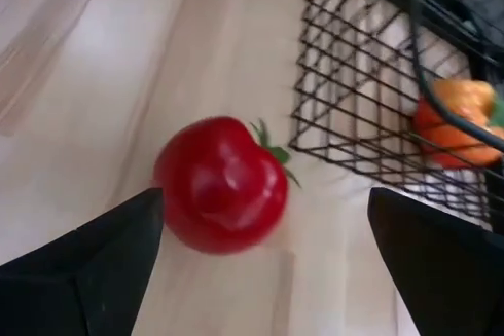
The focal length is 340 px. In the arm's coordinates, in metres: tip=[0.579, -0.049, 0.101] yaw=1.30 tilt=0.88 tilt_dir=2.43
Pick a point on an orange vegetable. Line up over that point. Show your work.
Orange vegetable: pixel (469, 98)
Going straight down, the gripper lands at: (226, 226)
Offset right in the picture ~ 0.213 m
Offset up in the picture ~ 0.121 m
Picture right, in the arm's axes = (cos(yaw), sin(yaw)) = (cos(1.30), sin(1.30)) = (0.267, 0.964)
Picture up, in the arm's axes = (-sin(yaw), cos(yaw)) = (-0.964, 0.267)
Move = offset right * picture right + offset up * picture up = 0.213 * (0.267, 0.964) + 0.121 * (-0.964, 0.267) = (-0.060, 0.238) m
Goal = tip + move = (0.579, -0.049) + (-0.060, 0.238) = (0.519, 0.189) m
Distance to move = sqrt((-0.060)**2 + 0.238**2) = 0.245 m
Lined up before the move (within 0.02 m)? 0.245 >= 0.02, so no
